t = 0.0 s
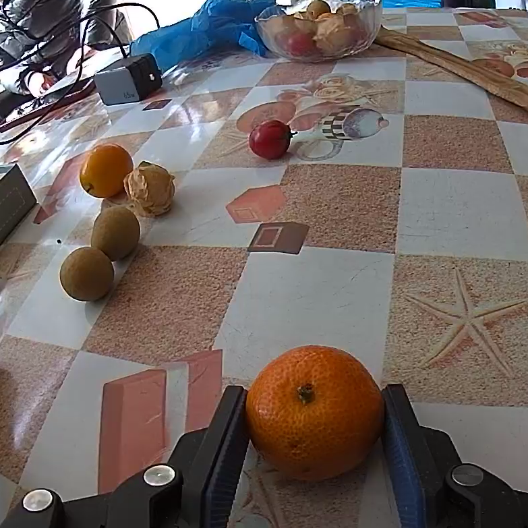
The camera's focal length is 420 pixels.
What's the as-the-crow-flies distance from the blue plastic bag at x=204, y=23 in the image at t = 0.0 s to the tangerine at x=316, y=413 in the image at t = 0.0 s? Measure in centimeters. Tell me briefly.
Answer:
About 44.2 cm, straight-line.
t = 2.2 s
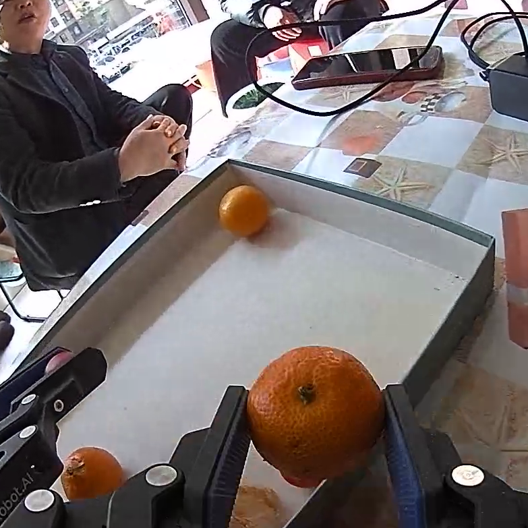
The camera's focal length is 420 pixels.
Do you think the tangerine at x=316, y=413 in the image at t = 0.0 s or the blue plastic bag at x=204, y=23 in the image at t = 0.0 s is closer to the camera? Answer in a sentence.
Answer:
The tangerine sits closer.
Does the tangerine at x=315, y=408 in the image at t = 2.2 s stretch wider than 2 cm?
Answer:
Yes.
